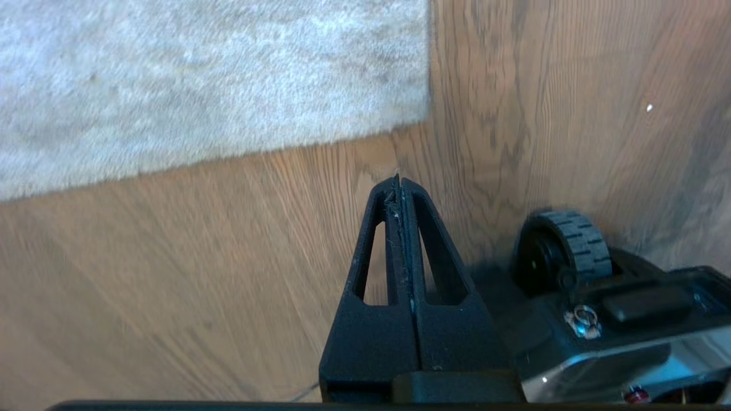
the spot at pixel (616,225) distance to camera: 62.2 cm
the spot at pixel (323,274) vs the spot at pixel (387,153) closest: the spot at pixel (387,153)
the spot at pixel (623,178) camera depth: 56.6 cm
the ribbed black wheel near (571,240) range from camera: 48.3 cm
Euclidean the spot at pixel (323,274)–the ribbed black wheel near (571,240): 34.9 cm
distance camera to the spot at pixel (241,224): 49.9 cm
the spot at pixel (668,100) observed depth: 49.6 cm
